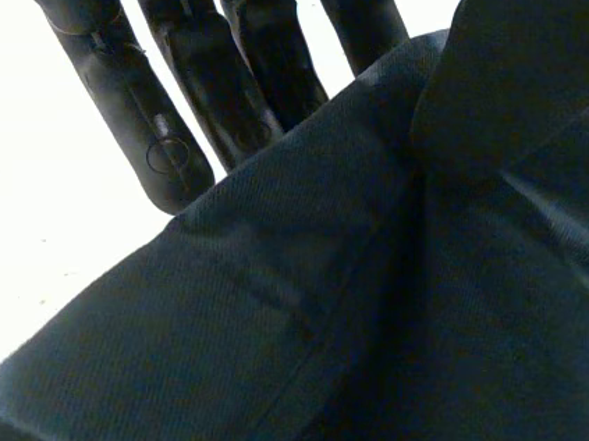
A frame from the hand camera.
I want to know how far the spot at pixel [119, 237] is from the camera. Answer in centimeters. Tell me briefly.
The depth is 76.6 centimetres.
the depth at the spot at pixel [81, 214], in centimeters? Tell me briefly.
About 77.2 centimetres from the camera.
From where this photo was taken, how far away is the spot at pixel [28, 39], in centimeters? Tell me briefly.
91.1 centimetres, roughly.
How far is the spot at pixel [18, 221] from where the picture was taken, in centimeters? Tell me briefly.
Maybe 76.1 centimetres.
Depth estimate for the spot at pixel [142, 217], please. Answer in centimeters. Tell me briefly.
Approximately 78.4 centimetres.
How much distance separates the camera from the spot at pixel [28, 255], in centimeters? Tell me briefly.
Looks like 73.9 centimetres.
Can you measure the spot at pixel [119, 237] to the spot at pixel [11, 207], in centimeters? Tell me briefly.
They're about 15.3 centimetres apart.
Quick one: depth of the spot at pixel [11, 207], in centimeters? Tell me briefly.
That's 77.0 centimetres.
